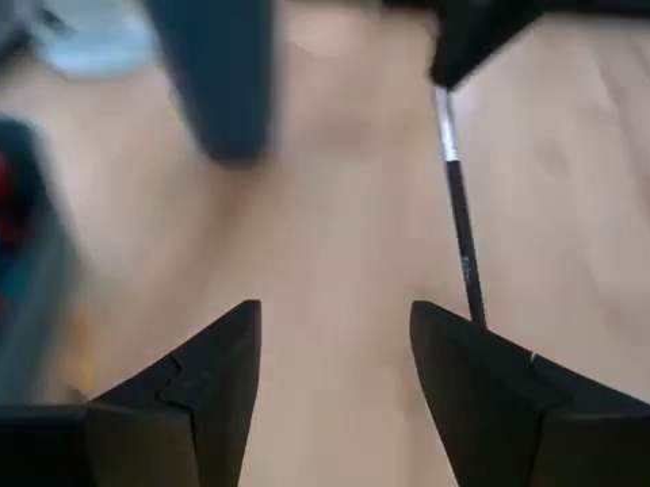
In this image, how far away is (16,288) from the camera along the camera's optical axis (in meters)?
0.174

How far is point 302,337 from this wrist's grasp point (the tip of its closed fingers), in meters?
0.113

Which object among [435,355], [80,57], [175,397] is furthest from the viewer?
[80,57]

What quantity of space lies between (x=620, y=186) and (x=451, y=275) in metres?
0.144

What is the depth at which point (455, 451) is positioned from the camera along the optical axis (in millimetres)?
85

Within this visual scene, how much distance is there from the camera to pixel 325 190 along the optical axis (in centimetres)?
28.9

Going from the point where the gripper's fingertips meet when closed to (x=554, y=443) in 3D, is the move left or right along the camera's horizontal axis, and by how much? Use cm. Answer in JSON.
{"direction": "right", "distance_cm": 2.6}

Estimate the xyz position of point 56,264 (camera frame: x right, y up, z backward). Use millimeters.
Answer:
(-135, -10, -211)

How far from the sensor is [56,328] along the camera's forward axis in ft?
0.700

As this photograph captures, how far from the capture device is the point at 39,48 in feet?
1.331

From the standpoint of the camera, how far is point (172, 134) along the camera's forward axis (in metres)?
0.326

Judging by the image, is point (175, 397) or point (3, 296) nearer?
point (175, 397)

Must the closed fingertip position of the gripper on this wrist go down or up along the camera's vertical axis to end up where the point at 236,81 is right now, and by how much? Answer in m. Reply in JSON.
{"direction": "up", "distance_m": 0.115}

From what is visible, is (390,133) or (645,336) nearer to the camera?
(645,336)

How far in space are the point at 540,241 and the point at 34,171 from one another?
0.275m

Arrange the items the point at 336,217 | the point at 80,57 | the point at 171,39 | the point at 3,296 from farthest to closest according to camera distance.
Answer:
1. the point at 80,57
2. the point at 336,217
3. the point at 171,39
4. the point at 3,296

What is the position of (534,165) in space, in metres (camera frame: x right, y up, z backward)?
(0.143, 0.053, -0.308)

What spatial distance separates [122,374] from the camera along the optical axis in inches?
7.99

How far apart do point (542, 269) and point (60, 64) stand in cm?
42.1

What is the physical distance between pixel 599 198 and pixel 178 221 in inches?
10.53

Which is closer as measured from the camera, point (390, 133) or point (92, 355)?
point (92, 355)

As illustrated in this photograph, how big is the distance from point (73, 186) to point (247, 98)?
13.6cm

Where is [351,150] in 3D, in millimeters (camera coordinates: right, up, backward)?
(18, 66, -316)

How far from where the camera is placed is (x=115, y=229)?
26.4 cm

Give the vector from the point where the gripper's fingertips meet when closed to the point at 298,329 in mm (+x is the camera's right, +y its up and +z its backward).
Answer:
(-17, -24, -112)

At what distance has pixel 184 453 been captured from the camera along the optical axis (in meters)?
0.056

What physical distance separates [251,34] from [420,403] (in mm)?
206
